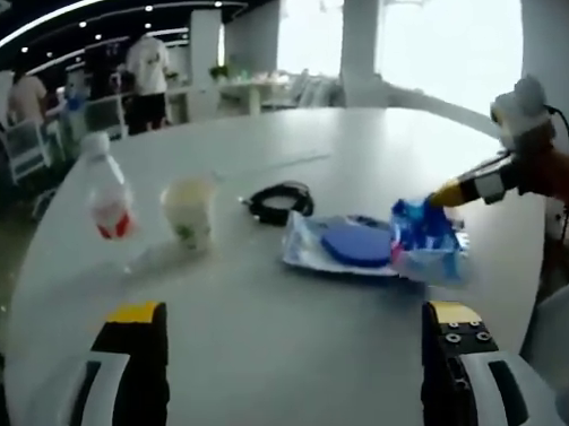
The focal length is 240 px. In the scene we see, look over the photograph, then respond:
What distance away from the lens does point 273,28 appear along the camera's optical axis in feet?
12.037

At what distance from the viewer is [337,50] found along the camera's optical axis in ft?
9.035

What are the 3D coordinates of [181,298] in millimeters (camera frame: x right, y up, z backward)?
(-114, -96, -238)

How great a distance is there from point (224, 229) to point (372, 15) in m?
3.127

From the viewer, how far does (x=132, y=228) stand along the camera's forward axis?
0.235 m

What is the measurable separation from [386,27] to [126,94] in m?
3.061

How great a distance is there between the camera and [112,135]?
5.657 feet

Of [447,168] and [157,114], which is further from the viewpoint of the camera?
[157,114]

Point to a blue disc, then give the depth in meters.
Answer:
[355,243], 0.303 meters

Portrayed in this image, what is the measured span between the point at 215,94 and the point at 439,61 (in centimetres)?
269.5

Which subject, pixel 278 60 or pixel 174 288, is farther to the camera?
pixel 278 60

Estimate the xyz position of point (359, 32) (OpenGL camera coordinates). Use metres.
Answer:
(0.919, 2.253, -2.266)

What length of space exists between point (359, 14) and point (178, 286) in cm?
335.5

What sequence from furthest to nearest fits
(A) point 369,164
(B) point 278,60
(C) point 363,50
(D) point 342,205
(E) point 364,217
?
(B) point 278,60
(C) point 363,50
(A) point 369,164
(D) point 342,205
(E) point 364,217

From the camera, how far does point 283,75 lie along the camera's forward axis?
3.356m

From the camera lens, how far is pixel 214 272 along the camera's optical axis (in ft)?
0.896

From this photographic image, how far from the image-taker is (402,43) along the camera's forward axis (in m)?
1.903

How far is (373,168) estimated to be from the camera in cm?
54.0
